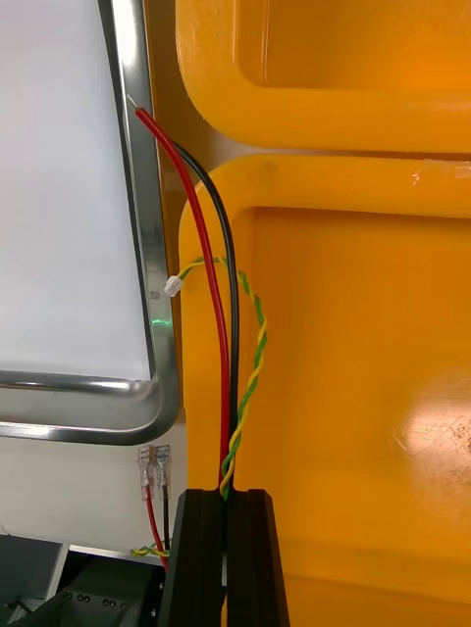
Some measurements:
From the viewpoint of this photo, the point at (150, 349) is 8.4 inches away.
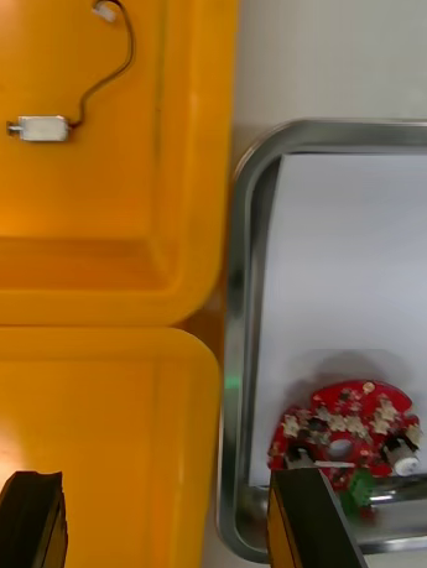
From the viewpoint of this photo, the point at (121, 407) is 11.1 inches away.
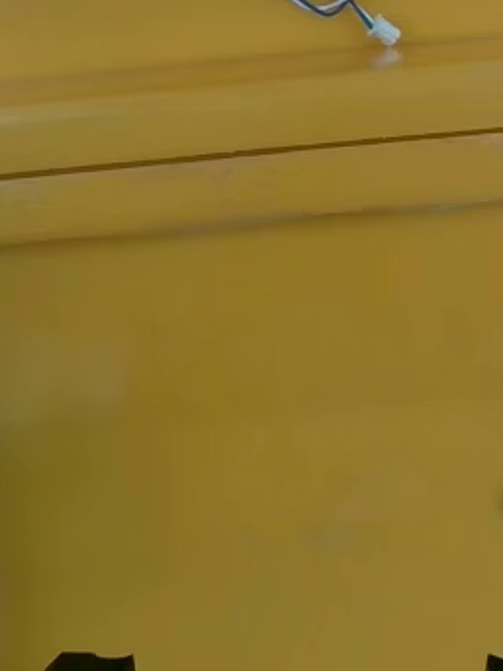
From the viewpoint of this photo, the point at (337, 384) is 10.3 inches away.
